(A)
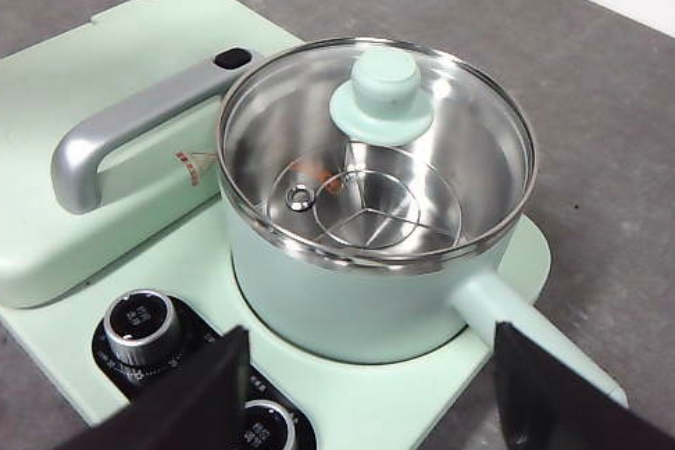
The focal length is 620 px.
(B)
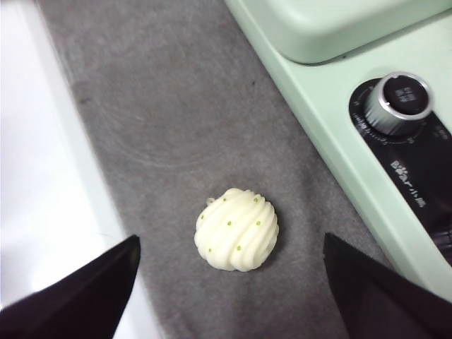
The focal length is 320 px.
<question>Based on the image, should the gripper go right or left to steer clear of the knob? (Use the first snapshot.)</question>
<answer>right</answer>
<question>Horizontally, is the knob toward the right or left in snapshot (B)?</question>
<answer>right</answer>
